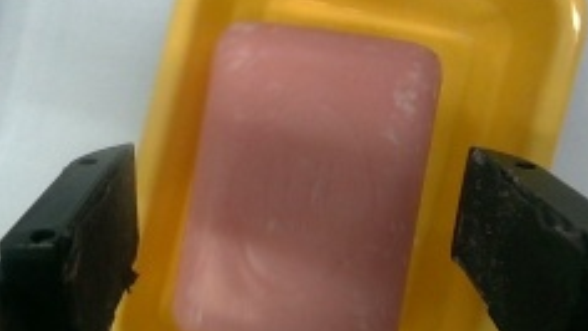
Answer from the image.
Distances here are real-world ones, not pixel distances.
> What is the distance between the spot at pixel (x=417, y=130) and the spot at pixel (x=394, y=98), measured point to point?
0.9 cm
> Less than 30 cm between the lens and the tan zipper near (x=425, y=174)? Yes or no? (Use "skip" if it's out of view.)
skip
> Give the 3D distance separating the spot at pixel (x=220, y=255) and the spot at pixel (x=250, y=217).
1.1 cm
> What's the straight distance from the pink soap bar near (x=302, y=200) over to the spot at pixel (x=574, y=133)? (Use "skip" if it's out of view.)
8.6 cm
